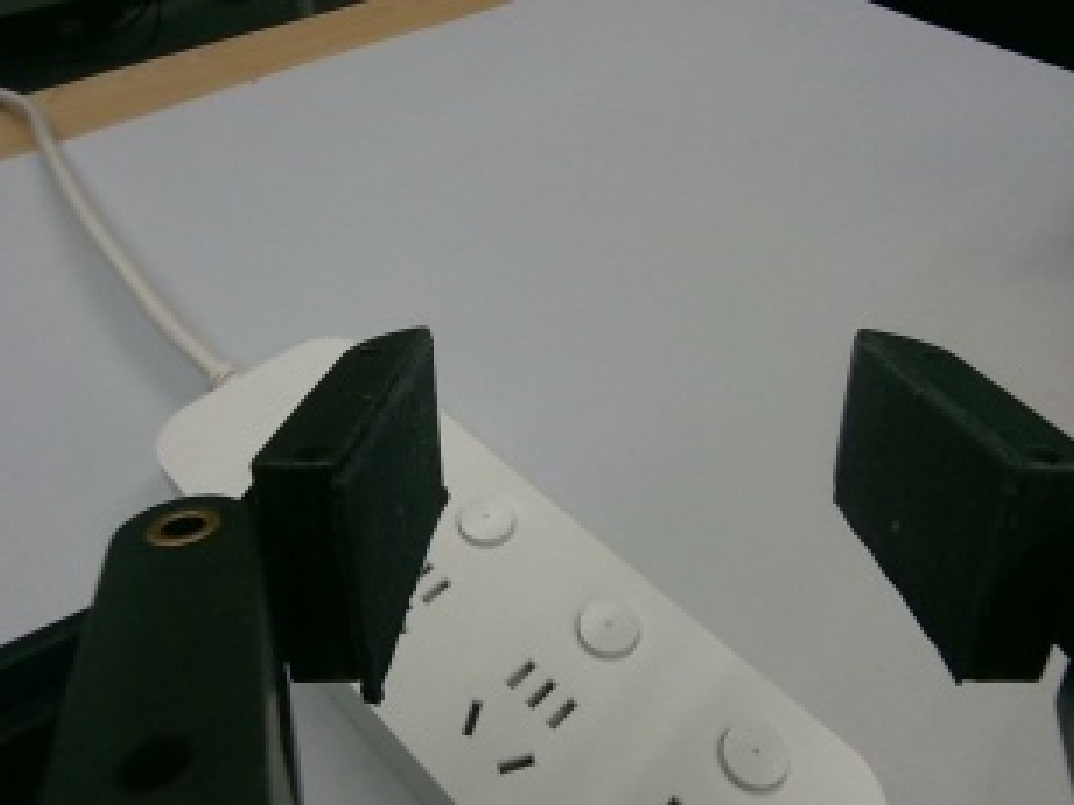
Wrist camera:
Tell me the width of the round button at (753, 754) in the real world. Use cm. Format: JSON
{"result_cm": 1.4}
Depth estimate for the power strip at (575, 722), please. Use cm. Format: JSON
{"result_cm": 16.6}
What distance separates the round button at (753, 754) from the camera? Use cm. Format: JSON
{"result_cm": 16.3}
